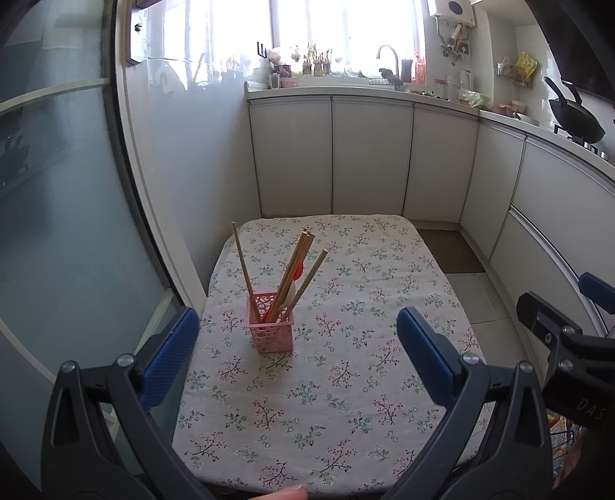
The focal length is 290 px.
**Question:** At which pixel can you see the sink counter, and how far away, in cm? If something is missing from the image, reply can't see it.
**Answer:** x=371, y=92, 86.0 cm

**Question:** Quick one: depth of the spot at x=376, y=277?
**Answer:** I'd say 55.5 cm.

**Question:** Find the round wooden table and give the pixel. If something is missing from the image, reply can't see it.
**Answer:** can't see it

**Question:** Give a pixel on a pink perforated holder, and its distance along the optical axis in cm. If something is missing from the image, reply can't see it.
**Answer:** x=271, y=332, 35.7 cm

